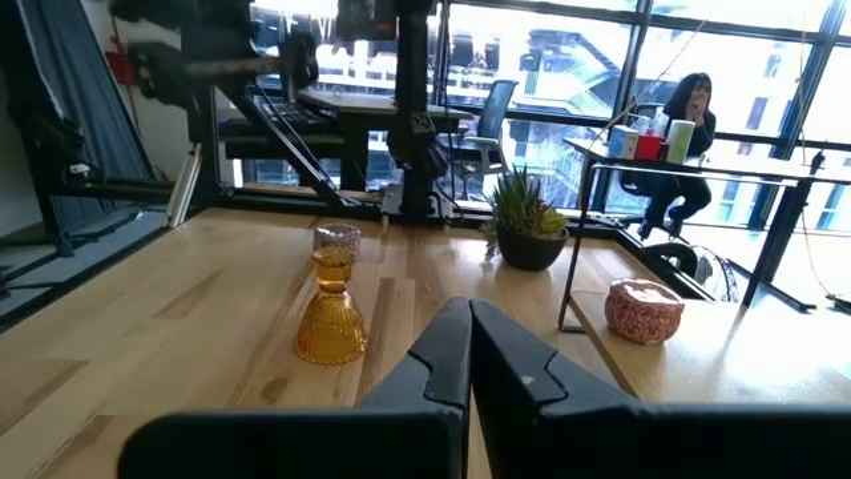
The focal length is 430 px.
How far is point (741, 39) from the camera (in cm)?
342.3
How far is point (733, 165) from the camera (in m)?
2.430
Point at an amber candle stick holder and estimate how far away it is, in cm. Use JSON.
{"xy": [333, 333], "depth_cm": 38.4}
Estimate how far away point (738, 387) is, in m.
0.331
